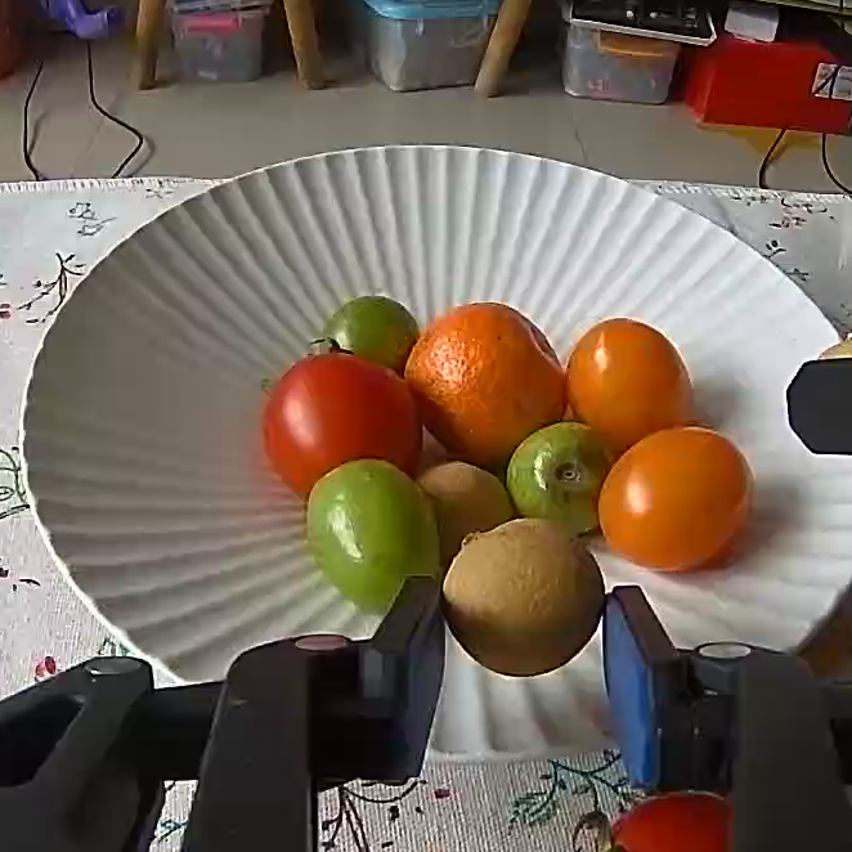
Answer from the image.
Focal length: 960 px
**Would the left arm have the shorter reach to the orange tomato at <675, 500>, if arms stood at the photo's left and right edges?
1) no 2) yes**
1)

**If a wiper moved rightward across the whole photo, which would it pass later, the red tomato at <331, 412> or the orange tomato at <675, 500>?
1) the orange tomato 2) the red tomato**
1)

